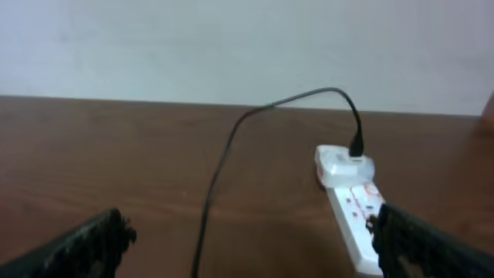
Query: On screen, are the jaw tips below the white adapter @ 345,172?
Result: Yes
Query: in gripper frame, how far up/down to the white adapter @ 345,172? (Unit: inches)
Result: 4.0 inches down
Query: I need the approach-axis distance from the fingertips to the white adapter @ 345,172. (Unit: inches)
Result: Approx. 7.9 inches
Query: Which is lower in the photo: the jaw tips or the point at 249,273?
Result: The point at 249,273
